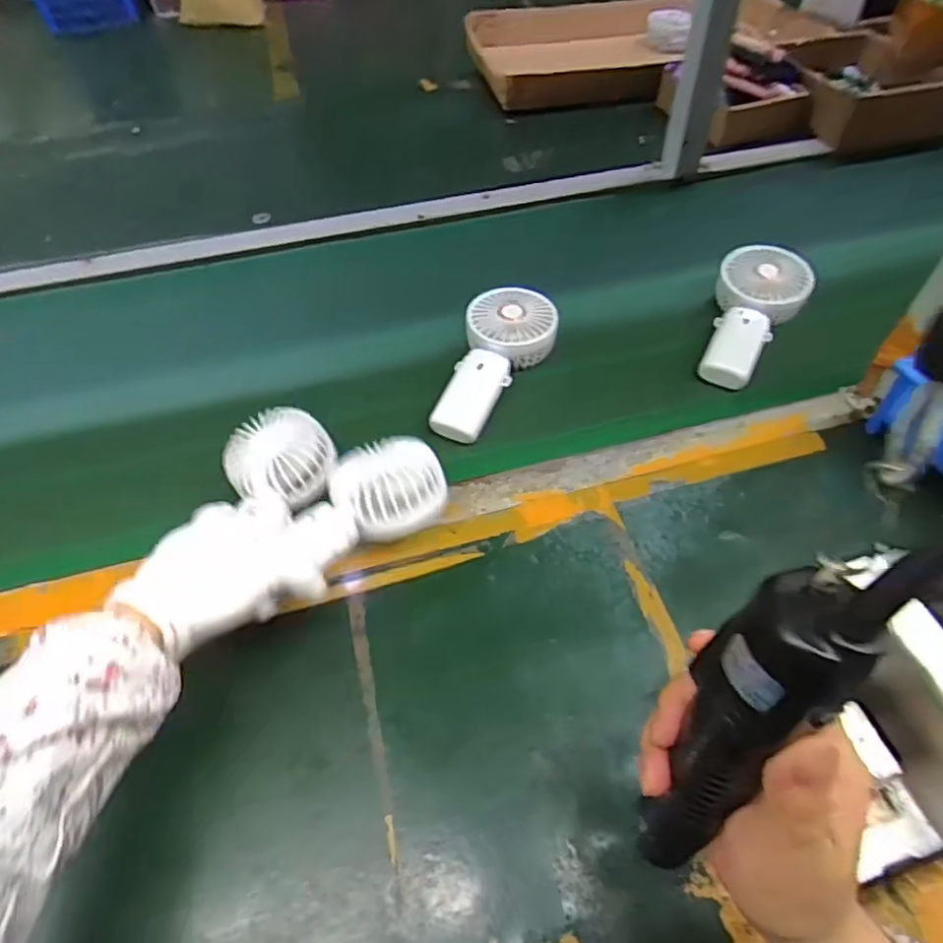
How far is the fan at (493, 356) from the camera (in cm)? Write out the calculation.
Edge pixels: (522, 287), (467, 445)
Physical size ≈ 16.2 cm
Size in pixels = √((522 − 467)² + (445 − 287)²) = 167 px
Focal length ≈ 620 px
Distance = focal length × physical size ÷ size in pixels = 620 × 16.2 ÷ 167 = 60.1 cm
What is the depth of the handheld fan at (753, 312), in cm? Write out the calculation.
Edge pixels: (772, 245), (738, 390)
Physical size ≈ 15.1 cm
Size in pixels = √((772 − 738)² + (390 − 245)²) = 149 px
Distance = focal length × physical size ÷ size in pixels = 620 × 15.1 ÷ 149 = 62.8 cm
